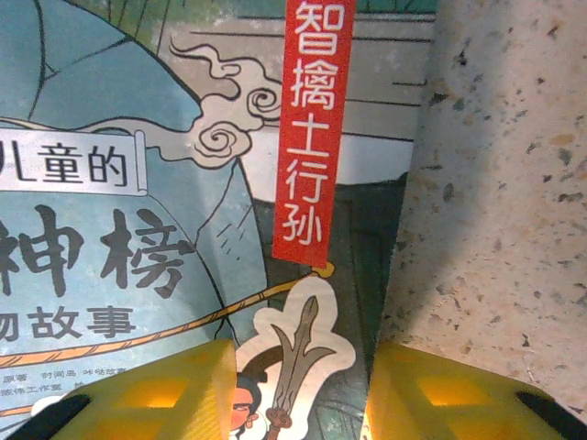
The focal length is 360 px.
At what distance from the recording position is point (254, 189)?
0.076 metres

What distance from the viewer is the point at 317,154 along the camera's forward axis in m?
0.070

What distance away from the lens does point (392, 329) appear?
0.087 metres

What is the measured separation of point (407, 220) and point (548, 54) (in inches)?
1.50

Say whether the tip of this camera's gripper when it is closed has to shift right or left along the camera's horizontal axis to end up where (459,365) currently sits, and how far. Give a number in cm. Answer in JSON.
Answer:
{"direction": "right", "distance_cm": 3.2}

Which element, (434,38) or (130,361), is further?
(130,361)

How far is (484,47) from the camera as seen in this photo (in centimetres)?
6.4

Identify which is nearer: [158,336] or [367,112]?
[367,112]

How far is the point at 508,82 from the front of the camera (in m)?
0.065

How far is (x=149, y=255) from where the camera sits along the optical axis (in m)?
0.086

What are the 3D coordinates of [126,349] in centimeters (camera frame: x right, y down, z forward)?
(-4.5, 3.3, 9.5)

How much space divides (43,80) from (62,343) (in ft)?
0.218

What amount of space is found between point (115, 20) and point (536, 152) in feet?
0.283

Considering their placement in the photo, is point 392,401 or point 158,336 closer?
point 392,401

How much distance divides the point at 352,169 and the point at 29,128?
71 millimetres

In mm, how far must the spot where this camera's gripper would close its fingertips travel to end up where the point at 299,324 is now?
14

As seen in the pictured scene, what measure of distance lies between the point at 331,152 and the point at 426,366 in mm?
47

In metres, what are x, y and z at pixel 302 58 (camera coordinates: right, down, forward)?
(0.001, -0.031, 0.066)

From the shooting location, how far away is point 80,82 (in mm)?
75

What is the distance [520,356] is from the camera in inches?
3.20

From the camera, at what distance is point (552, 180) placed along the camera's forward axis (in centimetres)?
6.8

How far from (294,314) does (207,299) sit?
22 mm

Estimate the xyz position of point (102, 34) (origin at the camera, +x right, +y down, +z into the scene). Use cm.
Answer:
(-3.9, -3.8, 7.2)

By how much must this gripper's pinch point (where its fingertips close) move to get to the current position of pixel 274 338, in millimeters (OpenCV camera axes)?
(-6, -6, -5)
